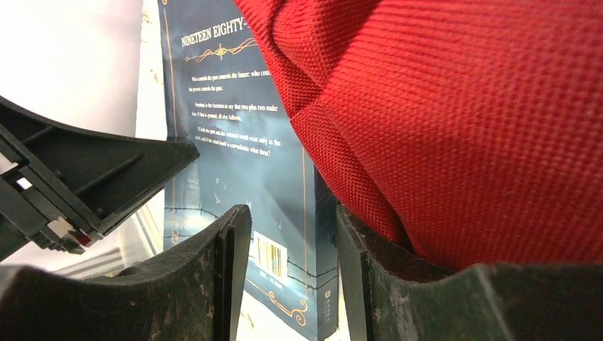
So how far away from us is the book at (235, 128) in this picture?
Answer:
approximately 0.180 meters
Camera-to-point (143, 28) range?
Answer:
approximately 0.306 meters
I want to know how far the book at (235, 128) is from point (143, 28).
Answer:
approximately 0.211 meters
Need depth of point (122, 60) from the camera.
Answer:
approximately 0.368 meters
Give the depth of point (88, 89) relative to the camera.
Answer:
approximately 0.370 meters
What's the extra depth of point (140, 175) beyond point (469, 187)?
Answer:
approximately 0.133 meters
